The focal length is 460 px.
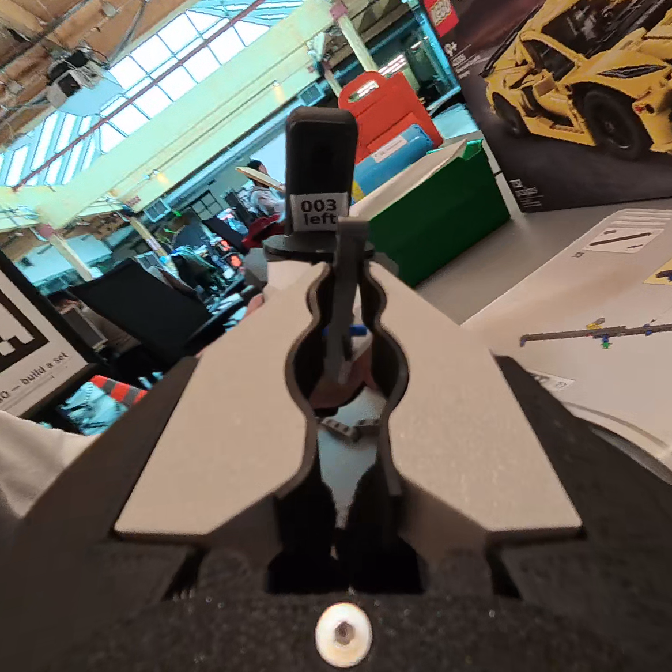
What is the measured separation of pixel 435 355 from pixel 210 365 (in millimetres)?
46

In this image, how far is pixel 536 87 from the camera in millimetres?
404

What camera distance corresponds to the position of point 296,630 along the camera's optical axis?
52 mm

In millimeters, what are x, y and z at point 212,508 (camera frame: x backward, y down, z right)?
(-69, 24, -18)

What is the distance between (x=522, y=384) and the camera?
88 mm

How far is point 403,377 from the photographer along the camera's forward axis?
0.091 metres

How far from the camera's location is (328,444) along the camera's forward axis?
1.282ft

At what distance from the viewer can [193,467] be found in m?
0.075

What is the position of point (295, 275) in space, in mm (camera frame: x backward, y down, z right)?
(-250, -34, -22)

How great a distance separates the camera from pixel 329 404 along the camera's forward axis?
0.315 m

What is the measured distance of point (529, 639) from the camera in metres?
0.050

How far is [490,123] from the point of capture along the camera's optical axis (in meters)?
0.487

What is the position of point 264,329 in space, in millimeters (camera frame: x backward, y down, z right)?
(-103, -2, -16)

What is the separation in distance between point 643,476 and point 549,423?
15.7 cm
